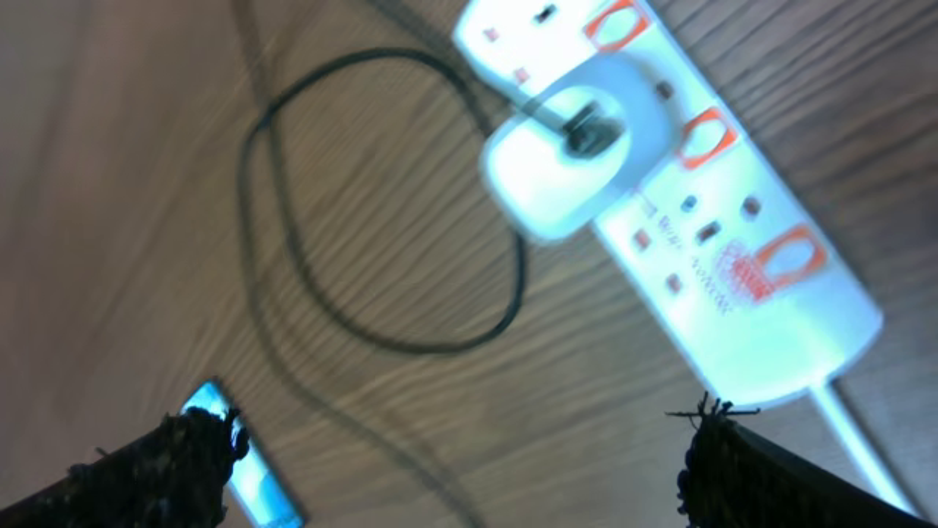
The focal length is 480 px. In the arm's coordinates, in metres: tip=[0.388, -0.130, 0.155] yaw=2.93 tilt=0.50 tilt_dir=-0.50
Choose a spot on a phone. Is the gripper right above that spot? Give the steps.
Phone: at (268, 505)
Spot straight below the gripper: (618, 250)
Error right in the picture ≈ -0.283 m
Error up in the picture ≈ -0.278 m
Picture right, in the arm's axes = (cos(yaw), sin(yaw)) = (cos(2.93), sin(2.93)) = (-0.978, 0.210)
Picture up, in the arm's axes = (-sin(yaw), cos(yaw)) = (-0.210, -0.978)
Move = error right × picture right + error up × picture up = -0.283 × (-0.978, 0.210) + (-0.278) × (-0.210, -0.978) = (0.335, 0.212) m
Goal = tip + move = (0.388, -0.130) + (0.335, 0.212) = (0.723, 0.082) m
Length of the move = √(0.335² + 0.212²) = 0.396 m
Lined up (within 0.02 m)? 0.396 ≥ 0.02, so no
